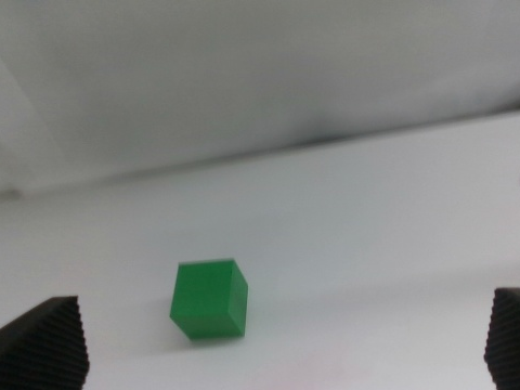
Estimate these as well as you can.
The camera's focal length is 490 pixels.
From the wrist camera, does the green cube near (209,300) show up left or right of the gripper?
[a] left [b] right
[a]
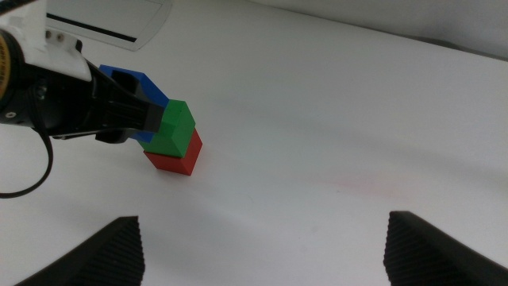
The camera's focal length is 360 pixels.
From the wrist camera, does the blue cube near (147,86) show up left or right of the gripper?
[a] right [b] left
[b]
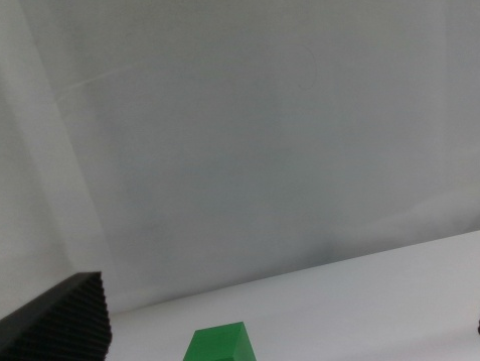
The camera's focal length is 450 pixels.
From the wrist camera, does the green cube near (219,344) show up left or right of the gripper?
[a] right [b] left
[b]
